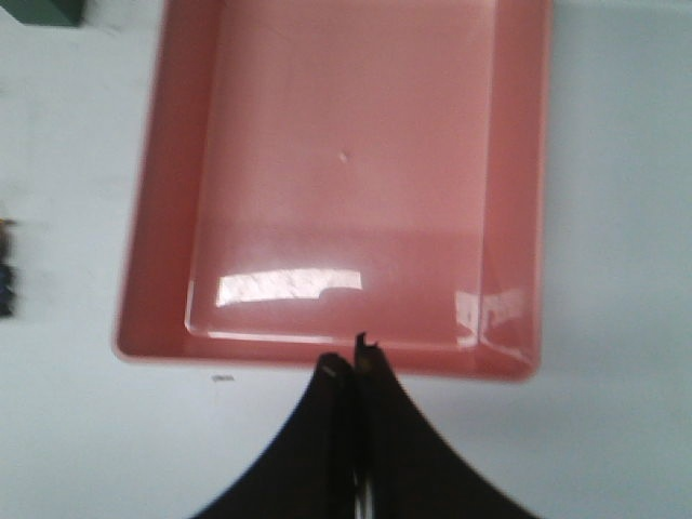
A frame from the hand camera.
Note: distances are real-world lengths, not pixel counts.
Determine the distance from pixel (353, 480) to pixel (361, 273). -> 29.9 cm.
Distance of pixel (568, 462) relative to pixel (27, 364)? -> 40.2 cm.
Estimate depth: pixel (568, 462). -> 38.8 cm.
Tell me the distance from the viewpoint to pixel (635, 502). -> 38.4 cm.
